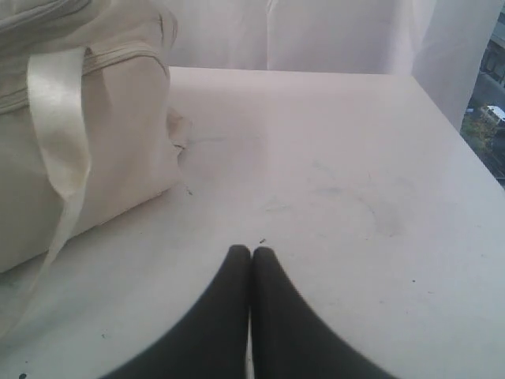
The approach-axis offset between the TCP and the bag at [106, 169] is 198mm.
The side of the gripper that the bag is on is the left.
